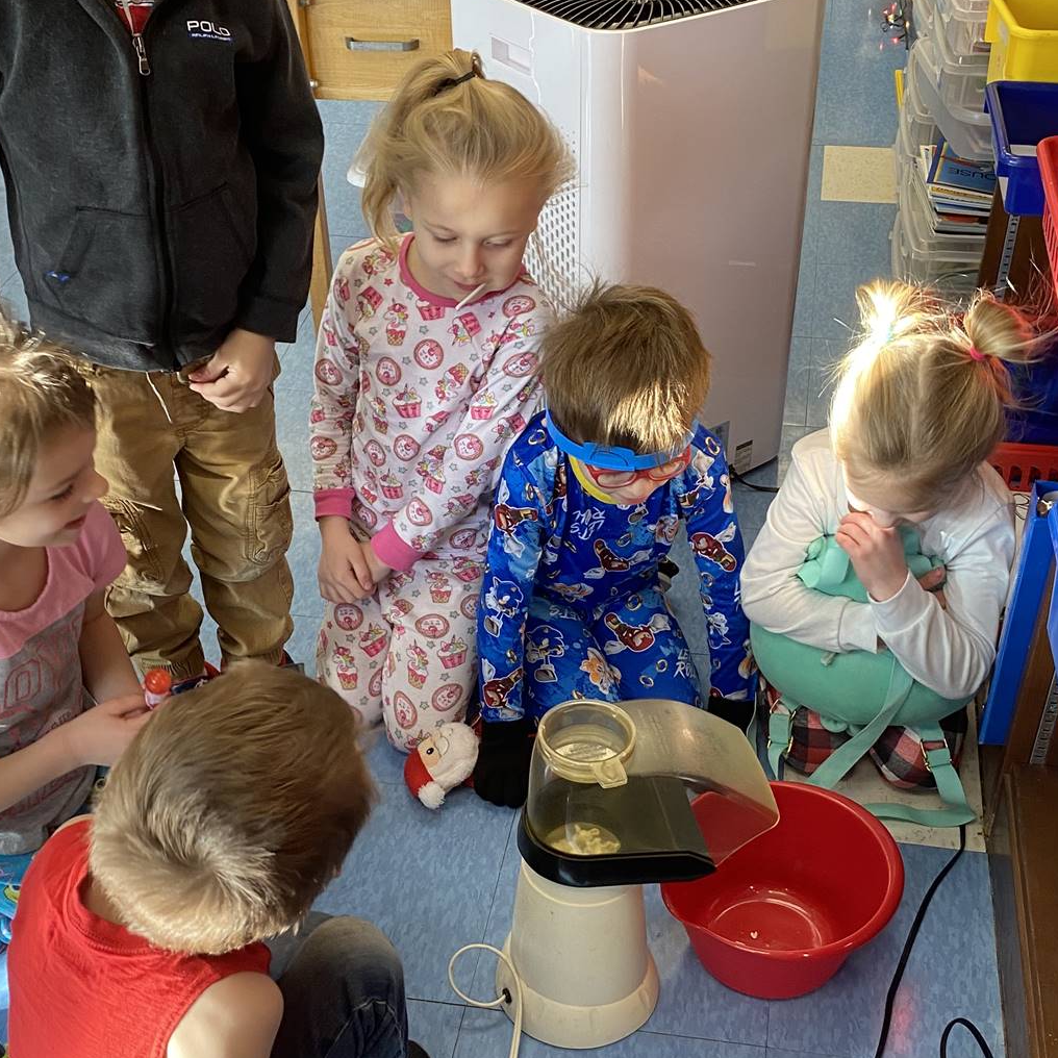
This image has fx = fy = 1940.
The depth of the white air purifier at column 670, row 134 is 230 cm.
